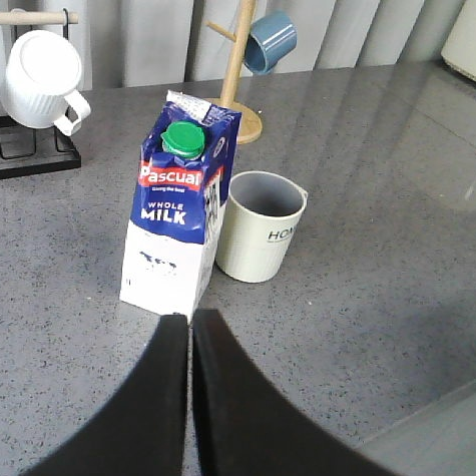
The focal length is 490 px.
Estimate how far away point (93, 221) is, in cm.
57.8
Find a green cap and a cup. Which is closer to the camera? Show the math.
Green cap: pixel (184, 137), depth ≈ 38.1 cm
Cup: pixel (267, 204), depth ≈ 54.9 cm
Comparison: 38.1 < 54.9
Closer to the camera: green cap
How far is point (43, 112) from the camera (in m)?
0.576
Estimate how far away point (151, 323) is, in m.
0.478
